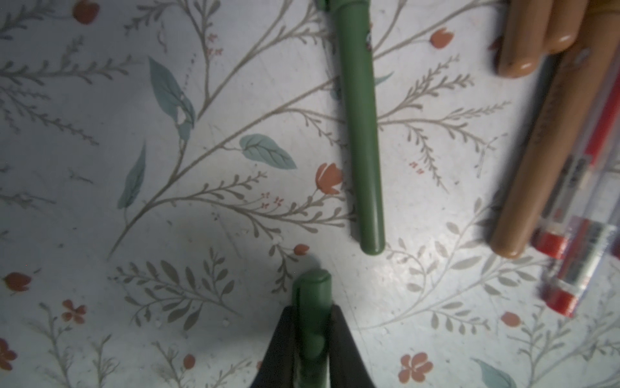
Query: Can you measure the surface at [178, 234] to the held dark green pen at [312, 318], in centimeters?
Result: I'd say 6.3 cm.
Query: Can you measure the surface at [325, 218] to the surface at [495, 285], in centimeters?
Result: I'd say 7.9 cm.
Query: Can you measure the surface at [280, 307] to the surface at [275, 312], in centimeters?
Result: I'd say 0.4 cm.
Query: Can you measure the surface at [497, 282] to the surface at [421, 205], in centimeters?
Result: I'd say 4.8 cm.
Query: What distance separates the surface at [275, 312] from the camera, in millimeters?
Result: About 96 mm from the camera.
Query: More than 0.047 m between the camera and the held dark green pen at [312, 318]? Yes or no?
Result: yes
